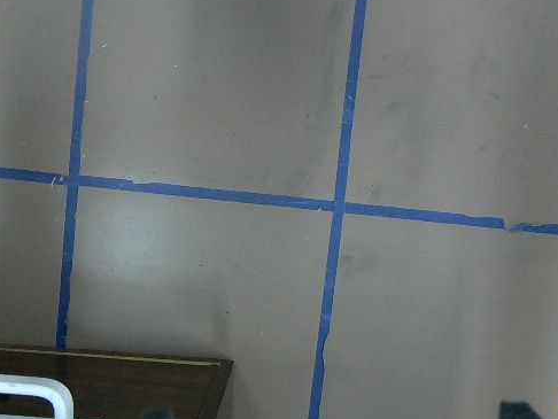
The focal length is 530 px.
> please estimate depth for the spot at pixel (262,71)
[A] 19.1 inches
[B] 39.6 inches
A
> The spot at pixel (517,200) from the spot at pixel (262,71), distance?
[A] 18.7 inches
[B] 10.3 inches
[C] 5.7 inches
B
> Estimate the camera's range to the spot at pixel (155,28).
[A] 31.4 inches
[B] 19.1 inches
B
> Give the 3D distance separating the spot at pixel (6,102) and the spot at pixel (409,293).
[A] 5.7 inches
[B] 16.1 inches
[C] 3.4 inches
[D] 9.6 inches
B
